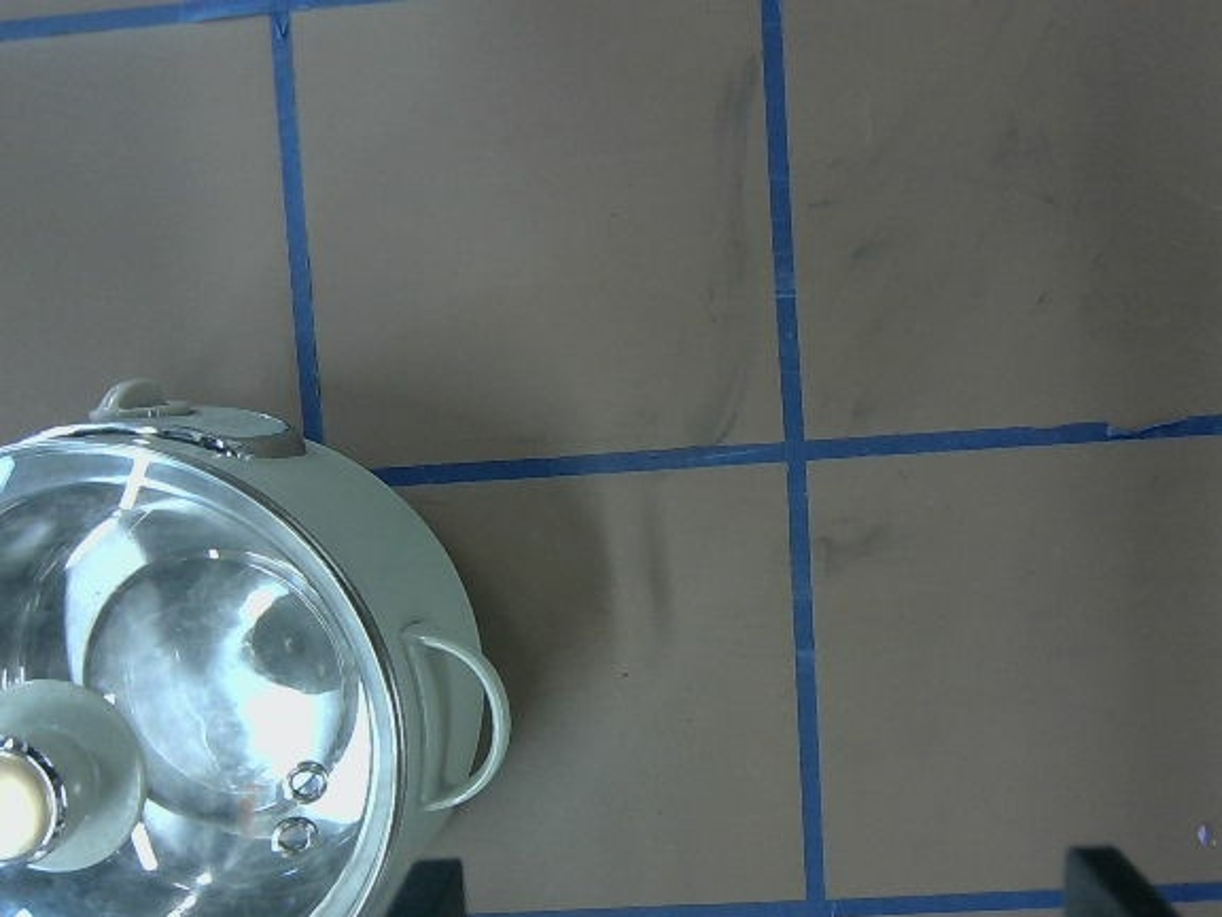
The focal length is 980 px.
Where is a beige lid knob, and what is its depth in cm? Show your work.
Pixel: (26, 786)
Endpoints: (28, 758), (28, 854)
Apparent size = 854 - 758 = 96 px
True size ≈ 3.1 cm
Depth = focal length * true size / apparent size = 980 * 3.1 / 96 = 31.6 cm
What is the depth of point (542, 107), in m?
0.475
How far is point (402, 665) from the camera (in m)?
0.373
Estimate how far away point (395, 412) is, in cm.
49.1
